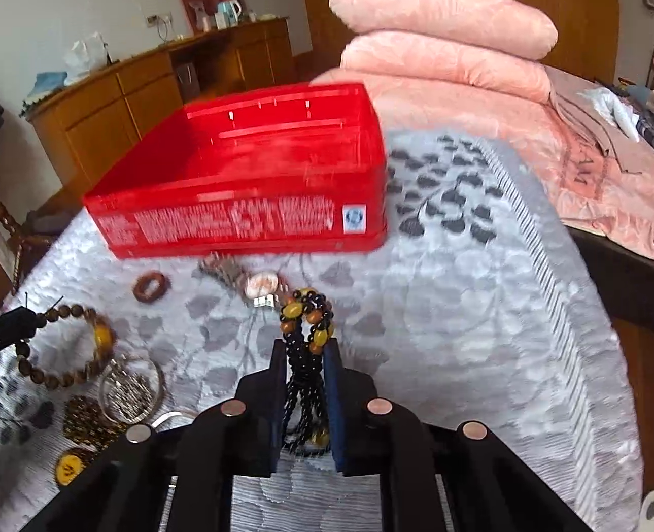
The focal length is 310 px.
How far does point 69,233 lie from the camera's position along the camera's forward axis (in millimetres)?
296

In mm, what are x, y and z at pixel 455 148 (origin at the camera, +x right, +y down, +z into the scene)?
(155, -138, 332)

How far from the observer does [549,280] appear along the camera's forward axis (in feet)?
0.623

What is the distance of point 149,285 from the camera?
0.222m

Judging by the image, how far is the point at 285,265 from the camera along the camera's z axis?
0.225m

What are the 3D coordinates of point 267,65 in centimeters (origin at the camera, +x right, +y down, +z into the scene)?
(-46.7, -167.9, 219.3)

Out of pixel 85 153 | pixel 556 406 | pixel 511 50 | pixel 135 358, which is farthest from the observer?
pixel 85 153

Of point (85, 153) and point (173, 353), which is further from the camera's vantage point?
point (85, 153)

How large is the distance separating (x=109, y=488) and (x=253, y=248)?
195 millimetres

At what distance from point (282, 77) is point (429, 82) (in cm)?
217.4

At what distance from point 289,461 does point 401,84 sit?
86.1cm

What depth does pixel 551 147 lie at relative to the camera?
1.754ft

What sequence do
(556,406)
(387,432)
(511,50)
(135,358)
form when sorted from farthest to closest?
(511,50) > (135,358) > (556,406) > (387,432)

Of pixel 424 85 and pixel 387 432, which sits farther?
pixel 424 85

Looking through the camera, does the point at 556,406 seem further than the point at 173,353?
No

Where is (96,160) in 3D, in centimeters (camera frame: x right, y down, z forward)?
(-114.8, -53.9, 119.1)

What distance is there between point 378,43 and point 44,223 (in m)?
1.684

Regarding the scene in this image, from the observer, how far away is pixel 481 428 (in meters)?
0.068

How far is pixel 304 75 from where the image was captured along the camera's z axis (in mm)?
2724

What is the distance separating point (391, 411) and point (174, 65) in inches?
84.26

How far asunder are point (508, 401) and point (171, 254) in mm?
263

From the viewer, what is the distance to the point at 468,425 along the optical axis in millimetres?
70

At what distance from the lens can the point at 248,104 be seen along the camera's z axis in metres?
0.357
